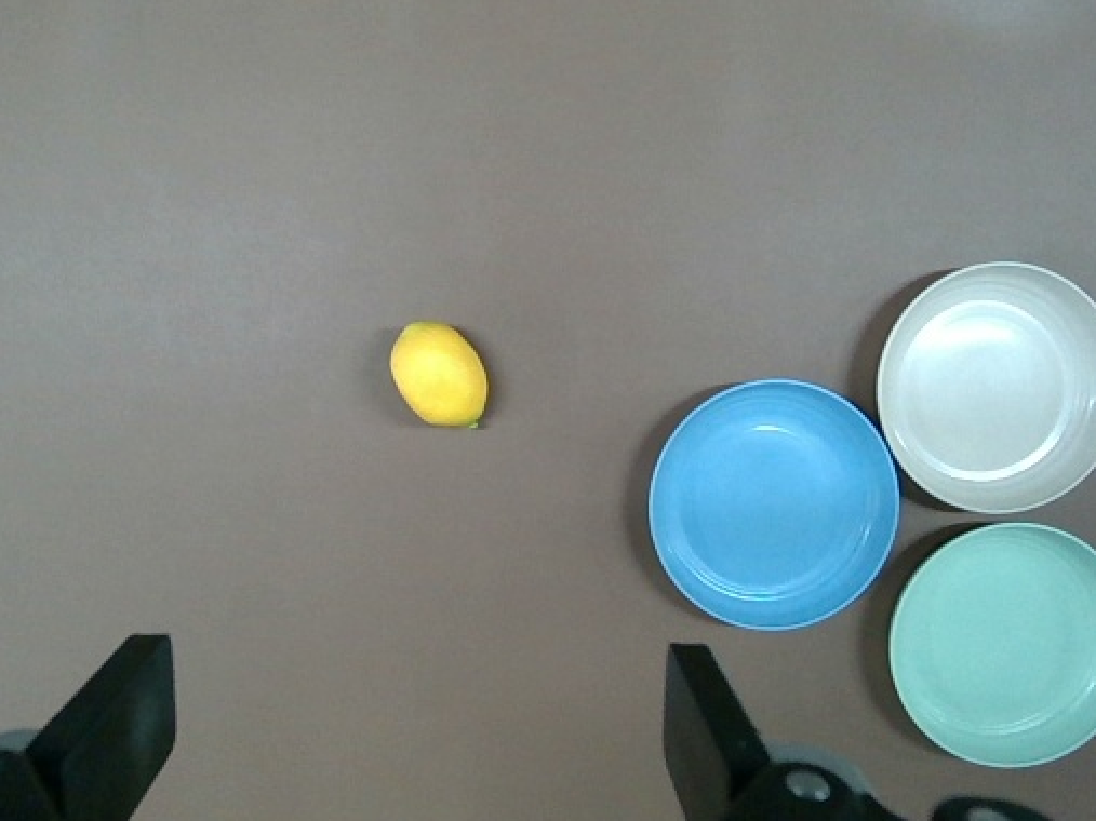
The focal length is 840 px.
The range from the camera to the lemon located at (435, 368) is 23.9 in.
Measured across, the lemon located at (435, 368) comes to 2.7 in.
